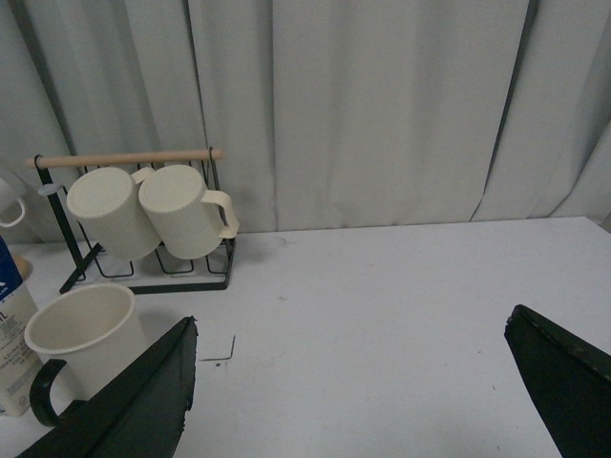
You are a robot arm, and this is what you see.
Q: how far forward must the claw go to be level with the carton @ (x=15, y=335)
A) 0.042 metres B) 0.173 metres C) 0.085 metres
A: B
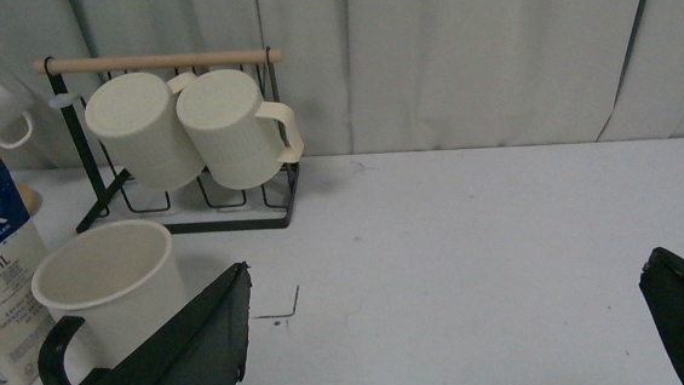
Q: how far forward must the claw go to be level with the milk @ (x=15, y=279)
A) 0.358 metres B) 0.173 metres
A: B
